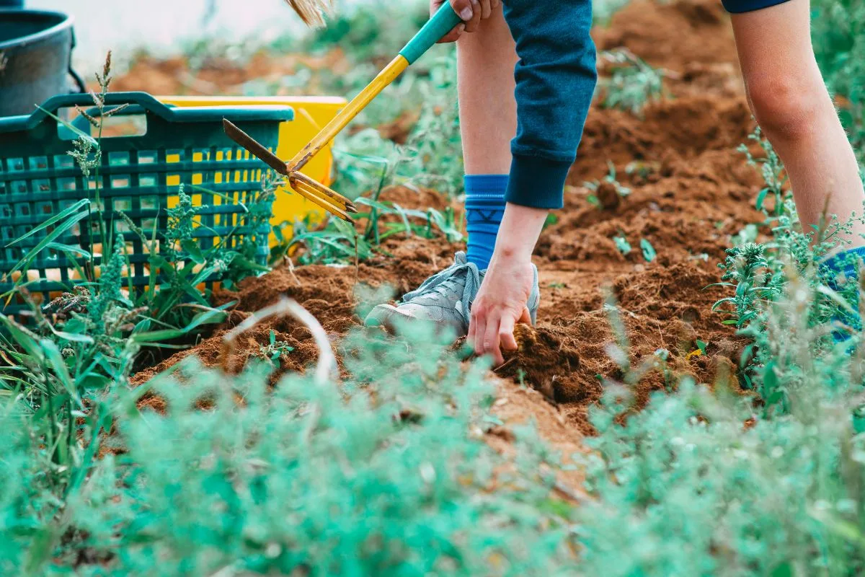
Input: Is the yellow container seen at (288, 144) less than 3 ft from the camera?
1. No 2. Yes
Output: 1.
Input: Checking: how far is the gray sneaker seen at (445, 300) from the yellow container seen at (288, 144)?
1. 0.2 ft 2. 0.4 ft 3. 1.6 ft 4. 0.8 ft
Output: 3.
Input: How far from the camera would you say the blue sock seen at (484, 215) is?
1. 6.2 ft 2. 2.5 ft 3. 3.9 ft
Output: 1.
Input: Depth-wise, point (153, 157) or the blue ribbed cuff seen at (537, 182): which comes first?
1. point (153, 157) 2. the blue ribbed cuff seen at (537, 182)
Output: 2.
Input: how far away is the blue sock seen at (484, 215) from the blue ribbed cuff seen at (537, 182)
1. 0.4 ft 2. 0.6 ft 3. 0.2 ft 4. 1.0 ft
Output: 4.
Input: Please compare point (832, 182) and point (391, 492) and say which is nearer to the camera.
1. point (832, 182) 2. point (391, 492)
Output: 2.
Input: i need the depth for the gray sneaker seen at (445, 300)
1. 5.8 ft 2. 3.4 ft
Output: 1.
